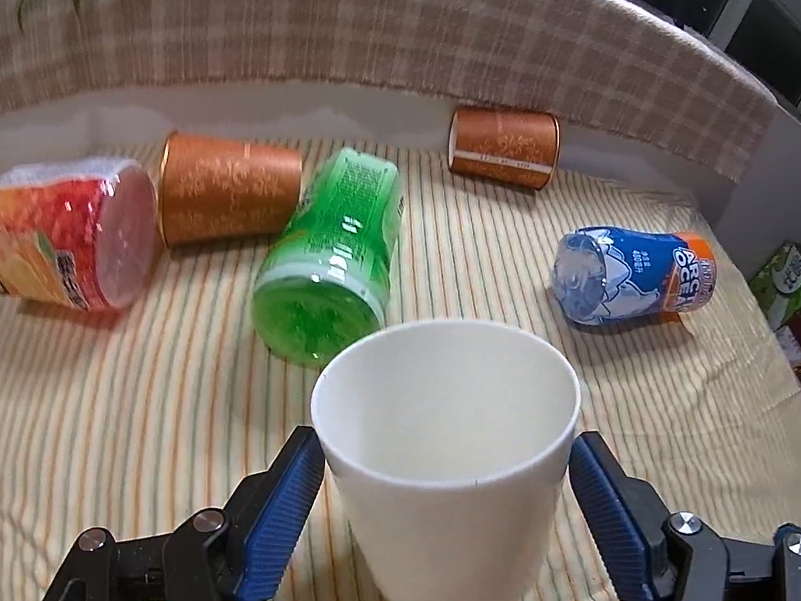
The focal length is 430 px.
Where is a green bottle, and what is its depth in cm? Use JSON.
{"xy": [331, 262], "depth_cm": 17.9}
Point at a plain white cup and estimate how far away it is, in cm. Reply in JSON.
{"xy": [449, 513], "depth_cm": 8.7}
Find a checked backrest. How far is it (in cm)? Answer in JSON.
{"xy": [338, 17], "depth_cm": 24.9}
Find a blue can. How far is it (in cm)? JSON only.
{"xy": [638, 276], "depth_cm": 24.9}
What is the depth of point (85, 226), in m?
0.144
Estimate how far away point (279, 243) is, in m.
0.188
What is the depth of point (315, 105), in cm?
31.2
